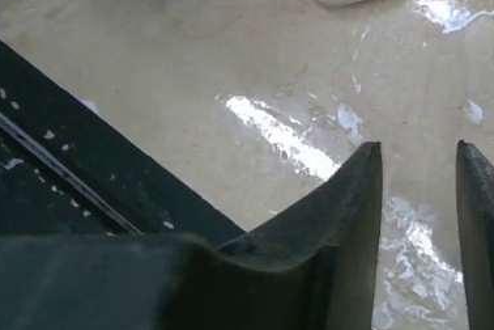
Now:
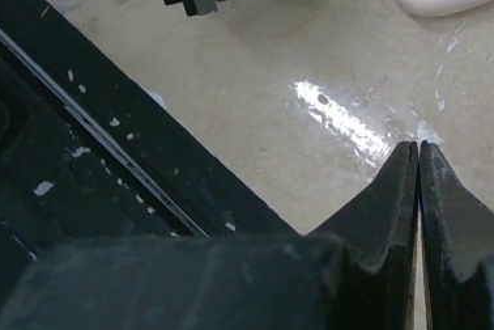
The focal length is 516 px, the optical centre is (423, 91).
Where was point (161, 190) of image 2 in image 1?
[98, 196]
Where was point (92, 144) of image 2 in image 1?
[25, 156]
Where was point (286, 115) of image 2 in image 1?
[216, 110]
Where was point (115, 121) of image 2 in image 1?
[50, 133]
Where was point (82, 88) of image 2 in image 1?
[15, 104]
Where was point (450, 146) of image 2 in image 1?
[368, 124]
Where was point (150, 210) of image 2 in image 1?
[86, 213]
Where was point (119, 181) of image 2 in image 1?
[54, 188]
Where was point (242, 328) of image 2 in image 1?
on the gripper
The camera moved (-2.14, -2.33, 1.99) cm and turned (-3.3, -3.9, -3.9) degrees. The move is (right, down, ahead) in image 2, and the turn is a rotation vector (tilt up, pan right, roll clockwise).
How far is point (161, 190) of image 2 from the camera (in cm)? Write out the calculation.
Match in image 1: (98, 196)
Lens distortion: too large to triangulate
Depth ≈ 25.7 cm
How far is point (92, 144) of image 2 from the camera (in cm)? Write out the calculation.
Match in image 1: (25, 156)
Lens distortion: too large to triangulate
Depth ≈ 26.6 cm
